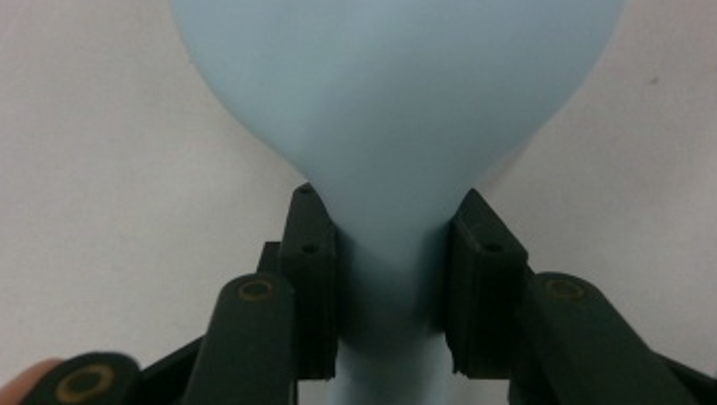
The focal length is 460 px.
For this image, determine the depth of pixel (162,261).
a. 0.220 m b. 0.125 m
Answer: b
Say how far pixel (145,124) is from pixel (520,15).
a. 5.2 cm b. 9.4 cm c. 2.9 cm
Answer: b
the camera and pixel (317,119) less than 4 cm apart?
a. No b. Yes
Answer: a
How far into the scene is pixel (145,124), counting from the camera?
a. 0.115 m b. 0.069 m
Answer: a
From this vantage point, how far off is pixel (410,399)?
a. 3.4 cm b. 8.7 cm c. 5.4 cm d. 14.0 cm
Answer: b
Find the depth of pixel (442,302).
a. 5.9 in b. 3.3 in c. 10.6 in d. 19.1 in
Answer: b
